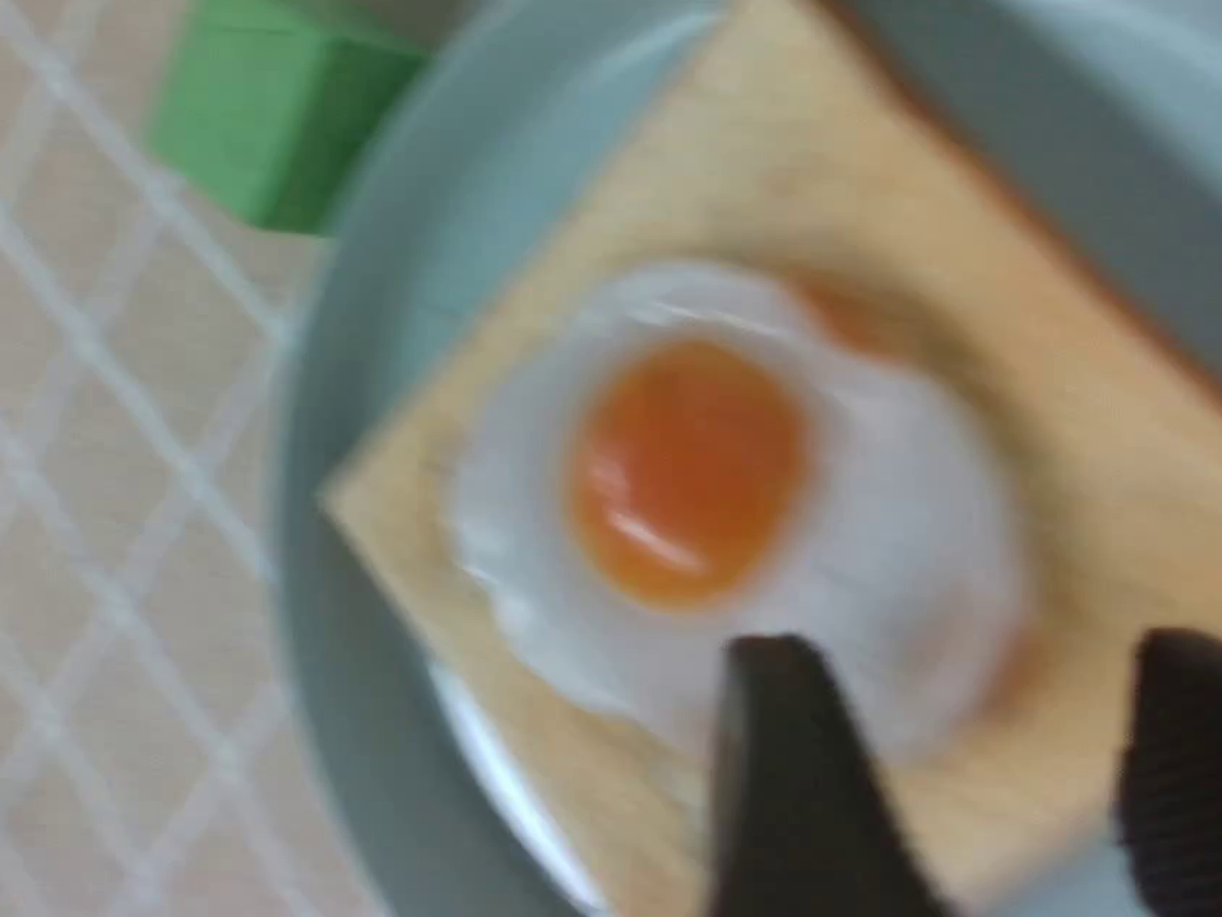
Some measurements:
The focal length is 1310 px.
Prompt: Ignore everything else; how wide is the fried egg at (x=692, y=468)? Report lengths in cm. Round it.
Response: About 8 centimeters

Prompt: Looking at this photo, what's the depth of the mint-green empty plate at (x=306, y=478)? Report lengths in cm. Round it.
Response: About 24 centimeters

